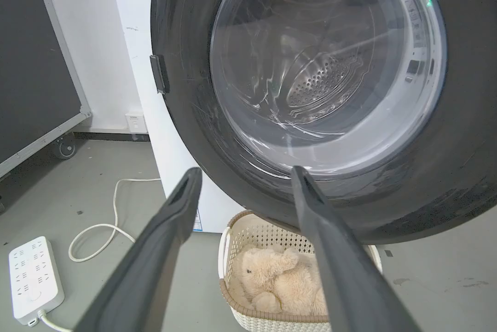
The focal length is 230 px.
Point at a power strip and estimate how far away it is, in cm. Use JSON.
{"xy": [36, 285], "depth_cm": 51.0}
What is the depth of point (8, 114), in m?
0.700
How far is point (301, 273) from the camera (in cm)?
44.8
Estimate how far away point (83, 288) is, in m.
0.534
